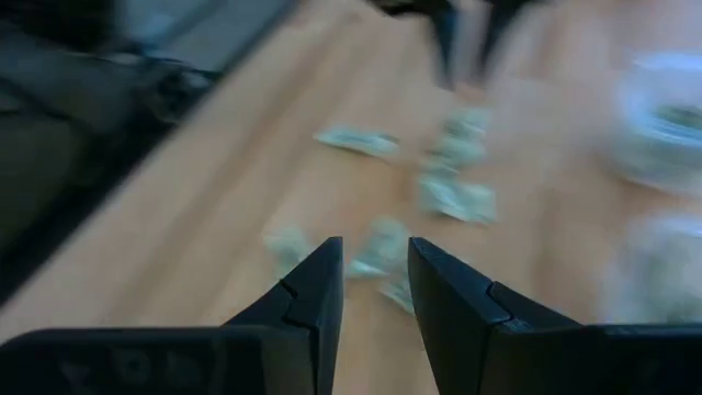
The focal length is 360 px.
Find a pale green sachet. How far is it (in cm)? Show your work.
Pixel: (371, 143)
Edges: (320, 135), (397, 148)
Apparent size = √((397 - 320)² + (148 - 135)²) = 78 px
Real size ≈ 6.9 cm
Depth = focal length · real size / apparent size = 360 · 6.9 / 78 = 31.8 cm
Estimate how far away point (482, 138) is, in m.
0.29
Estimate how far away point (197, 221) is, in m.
0.27
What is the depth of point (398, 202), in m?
0.26
